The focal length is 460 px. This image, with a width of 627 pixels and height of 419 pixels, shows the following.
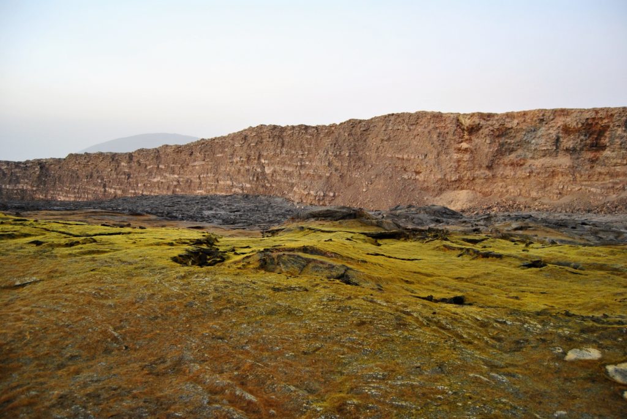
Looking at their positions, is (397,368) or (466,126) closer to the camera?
(397,368)

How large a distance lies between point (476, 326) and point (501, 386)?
2767mm

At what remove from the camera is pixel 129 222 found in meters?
31.8

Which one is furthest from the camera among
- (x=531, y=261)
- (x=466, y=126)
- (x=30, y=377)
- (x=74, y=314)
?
(x=466, y=126)

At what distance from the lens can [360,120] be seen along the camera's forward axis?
58906 mm

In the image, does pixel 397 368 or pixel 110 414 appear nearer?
pixel 110 414

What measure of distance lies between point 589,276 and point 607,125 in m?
35.8

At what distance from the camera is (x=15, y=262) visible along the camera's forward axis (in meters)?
14.4

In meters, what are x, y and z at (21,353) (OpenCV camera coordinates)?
(-5.13, 2.53, 8.15)

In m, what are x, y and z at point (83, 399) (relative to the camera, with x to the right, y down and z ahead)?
(-3.22, 2.66, 6.49)

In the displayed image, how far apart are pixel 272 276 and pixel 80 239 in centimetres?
998

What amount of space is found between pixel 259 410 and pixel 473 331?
509cm

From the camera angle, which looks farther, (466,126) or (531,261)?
(466,126)

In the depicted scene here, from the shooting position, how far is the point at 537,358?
836 centimetres

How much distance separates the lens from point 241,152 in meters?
65.2

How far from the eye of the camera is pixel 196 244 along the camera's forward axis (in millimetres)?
19547

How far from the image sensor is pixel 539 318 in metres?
10.3

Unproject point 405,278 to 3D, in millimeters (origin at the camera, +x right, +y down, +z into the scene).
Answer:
(2848, 2138, 14336)

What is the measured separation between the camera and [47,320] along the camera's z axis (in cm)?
957

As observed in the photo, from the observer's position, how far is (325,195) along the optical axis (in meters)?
57.0

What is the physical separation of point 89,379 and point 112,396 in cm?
83

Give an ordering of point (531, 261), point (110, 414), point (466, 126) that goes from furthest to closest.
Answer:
point (466, 126), point (531, 261), point (110, 414)

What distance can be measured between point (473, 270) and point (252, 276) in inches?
332
